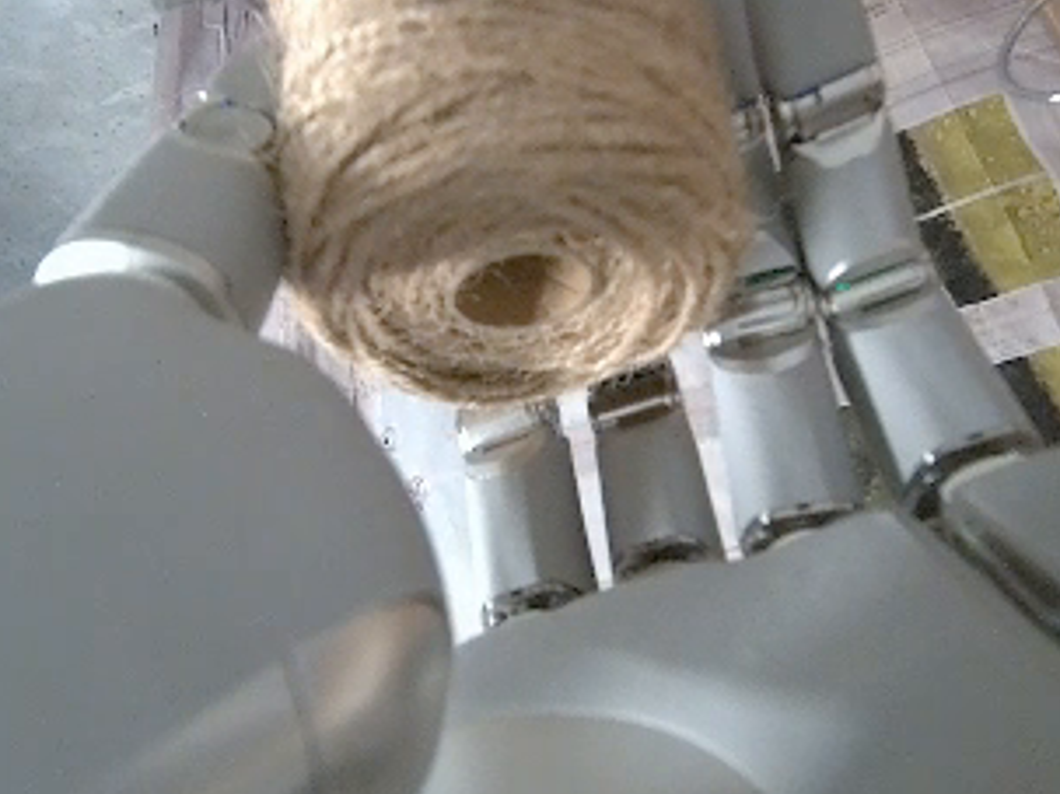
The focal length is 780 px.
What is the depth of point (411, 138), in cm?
8.3
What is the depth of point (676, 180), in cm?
8.7
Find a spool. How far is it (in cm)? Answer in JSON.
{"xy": [502, 152], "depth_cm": 8.1}
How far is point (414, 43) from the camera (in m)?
0.08
